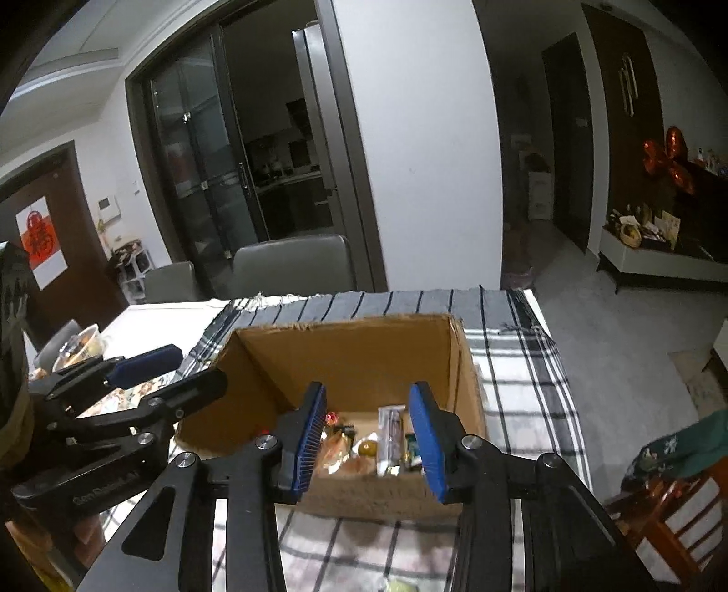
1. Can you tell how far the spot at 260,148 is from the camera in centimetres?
The spot at 260,148 has a depth from the camera of 312.3 cm.
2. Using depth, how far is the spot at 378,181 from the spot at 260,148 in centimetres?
The vector from the spot at 378,181 to the spot at 260,148 has a length of 298.3 cm.
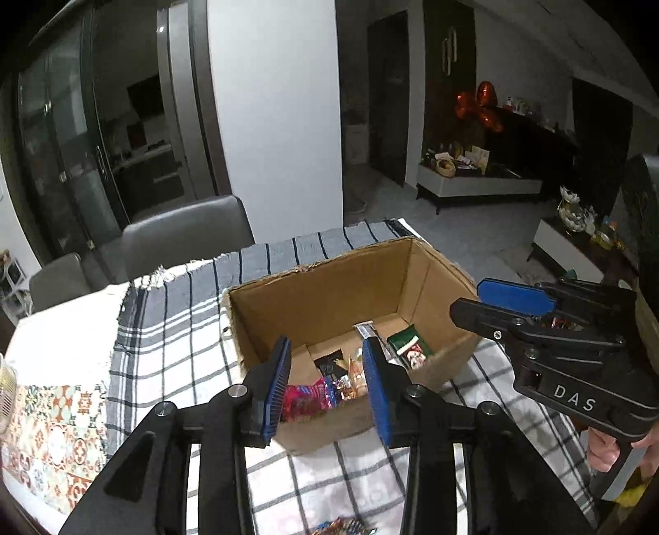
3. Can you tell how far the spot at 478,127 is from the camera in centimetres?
The spot at 478,127 has a depth from the camera of 188.6 cm.
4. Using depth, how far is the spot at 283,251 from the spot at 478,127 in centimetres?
The vector from the spot at 283,251 to the spot at 478,127 has a length of 259.2 cm.
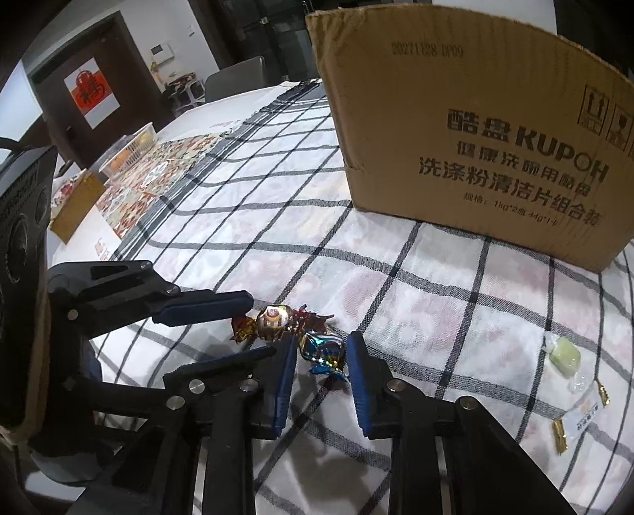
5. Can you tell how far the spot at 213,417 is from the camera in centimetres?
The spot at 213,417 has a depth from the camera of 5.8 cm.
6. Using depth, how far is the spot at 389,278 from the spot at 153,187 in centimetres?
The vector from the spot at 389,278 to the spot at 153,187 has a length of 45.5 cm.
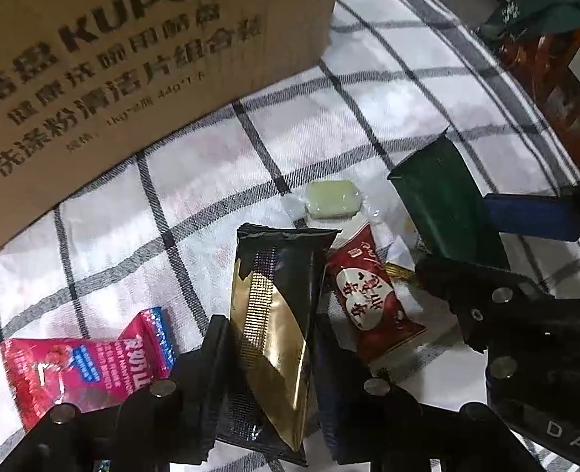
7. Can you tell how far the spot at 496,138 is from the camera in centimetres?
The spot at 496,138 has a depth from the camera of 19.2 cm.
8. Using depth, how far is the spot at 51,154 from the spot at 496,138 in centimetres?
The vector from the spot at 51,154 to the spot at 496,138 has a length of 25.6 cm.
